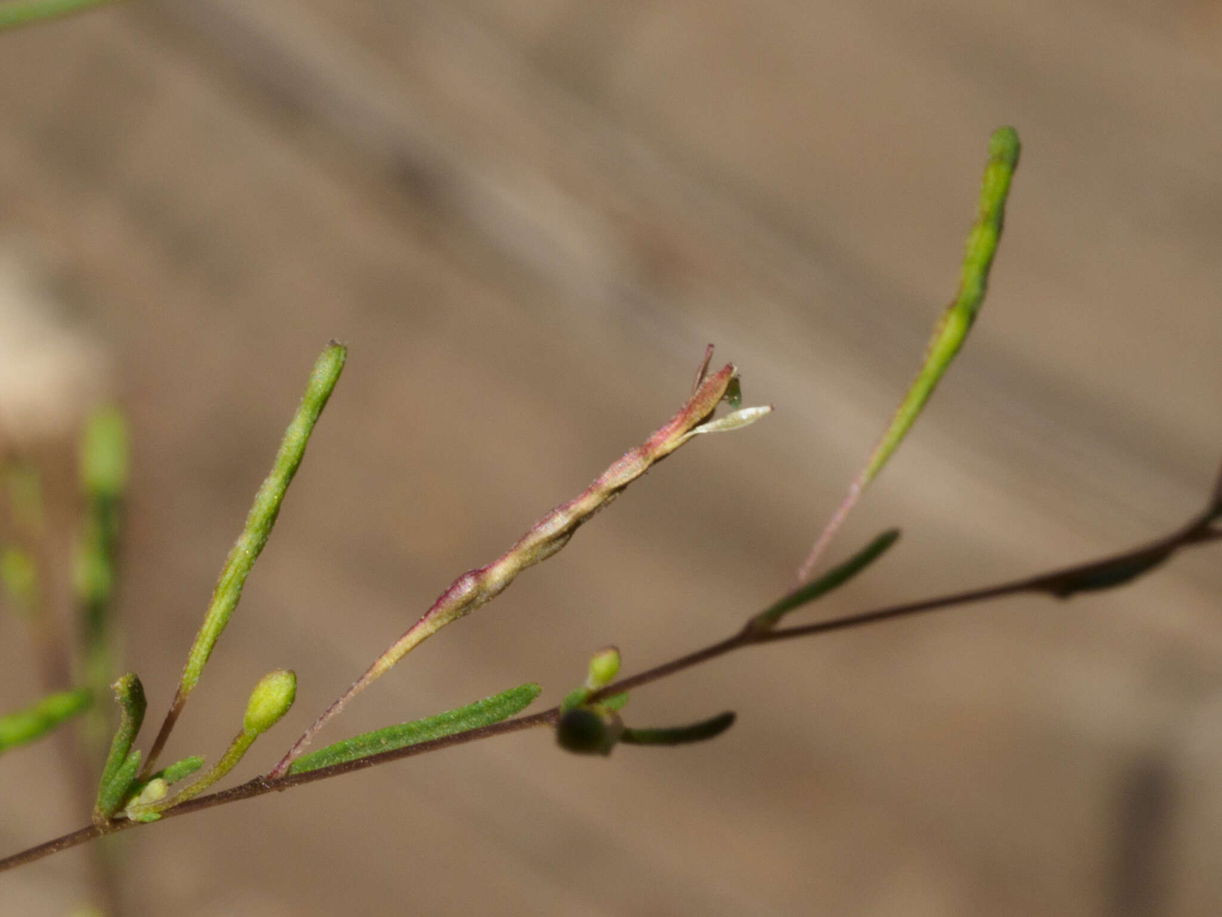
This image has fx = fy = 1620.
The thin green seed pod @ 945,325 is approximately 0.1 cm in width.
The thin green seed pod @ 945,325 is at a depth of 5.2 cm.
Taking its longest dimension, the thin green seed pod @ 945,325 measures about 1.6 cm.
